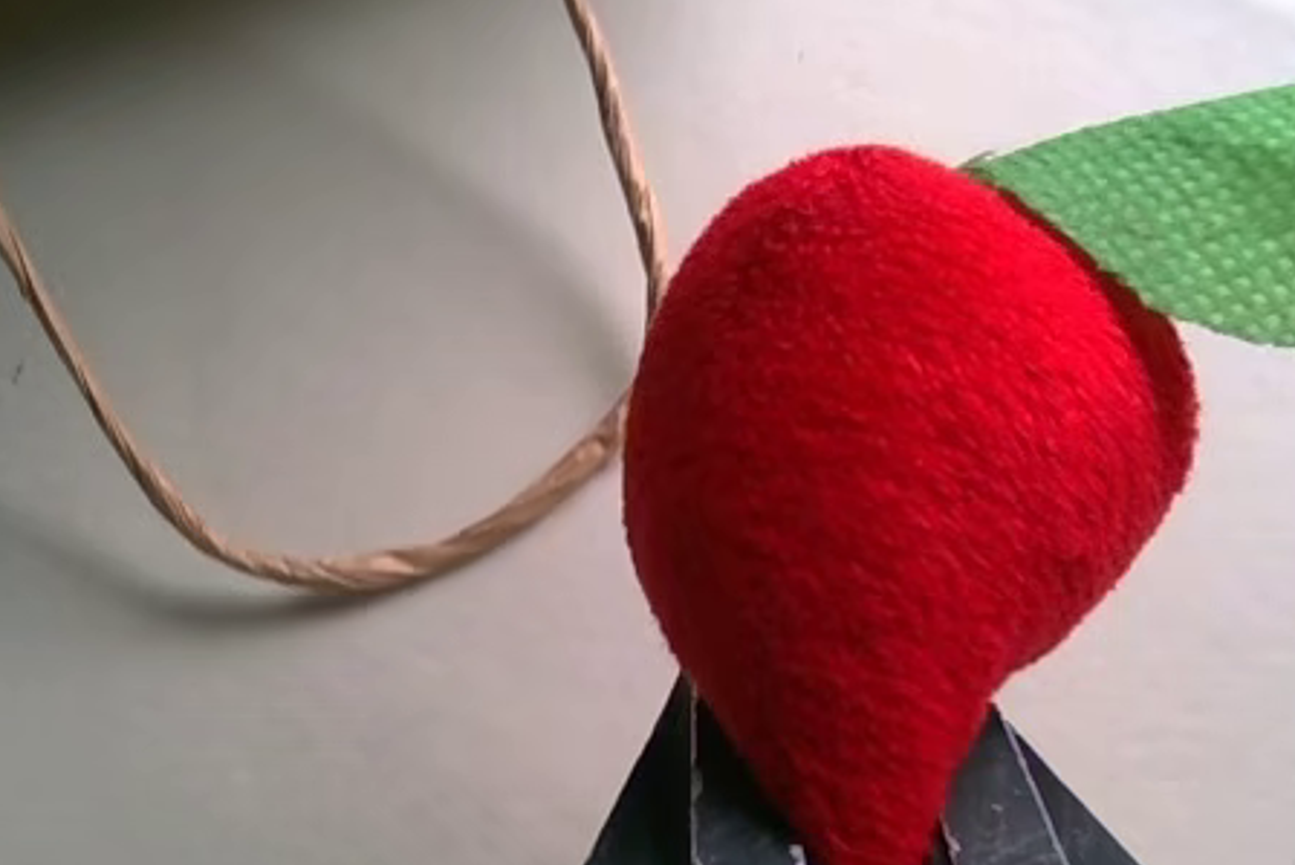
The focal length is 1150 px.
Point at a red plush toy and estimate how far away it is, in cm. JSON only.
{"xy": [914, 403], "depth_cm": 6.9}
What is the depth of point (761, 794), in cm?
6.9
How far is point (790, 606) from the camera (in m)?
0.067
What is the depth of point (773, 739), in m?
0.067
